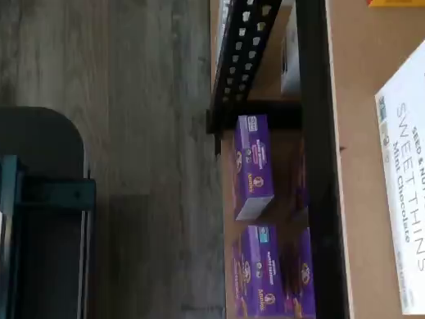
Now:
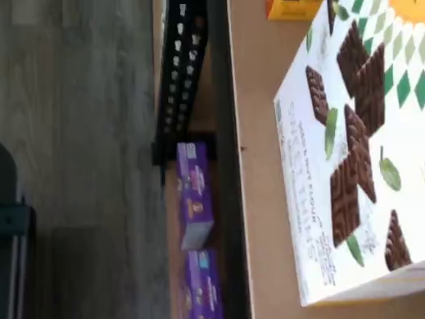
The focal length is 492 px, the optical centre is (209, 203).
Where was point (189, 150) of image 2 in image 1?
[250, 123]
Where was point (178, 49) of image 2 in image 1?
[245, 20]
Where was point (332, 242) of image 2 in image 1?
out of view
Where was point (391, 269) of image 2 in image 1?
out of view
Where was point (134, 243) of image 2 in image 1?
[189, 211]
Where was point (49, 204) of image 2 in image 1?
[106, 172]
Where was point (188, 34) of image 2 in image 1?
[258, 4]
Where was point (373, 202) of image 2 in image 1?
out of view
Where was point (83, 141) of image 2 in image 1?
[138, 108]
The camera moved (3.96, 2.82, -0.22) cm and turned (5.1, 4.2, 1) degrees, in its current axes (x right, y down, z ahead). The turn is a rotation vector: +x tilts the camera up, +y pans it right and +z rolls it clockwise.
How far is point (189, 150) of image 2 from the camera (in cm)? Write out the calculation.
Same point in image 1: (250, 123)
Lens distortion: small
With the camera's turn undone = (250, 123) rotated by (-5.1, -4.2, -1) degrees = (213, 167)
Parallax in x = 213 - 189 = 24 px
Pixels from centre = 213 - 209 = 4 px
Depth = (focal length × move right - pixels from centre × move ahead) / parallax = (492 × 3.96 - 4 × (-0.22)) / 24 = (1948.32 - (-0.88)) / 24 = 1949.2 / 24 = 81.2 cm
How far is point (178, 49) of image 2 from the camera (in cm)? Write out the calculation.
Same point in image 1: (245, 20)
Lens distortion: small
With the camera's turn undone = (245, 20) rotated by (-5.1, -4.2, -1) degrees = (206, 68)
Parallax in x = 206 - 178 = 28 px
Pixels from centre = 206 - 209 = -3 px
Depth = (focal length × move right - pixels from centre × move ahead) / parallax = (492 × 3.96 - (-3) × (-0.22)) / 28 = (1948.32 - 0.66) / 28 = 1947.66 / 28 = 69.6 cm
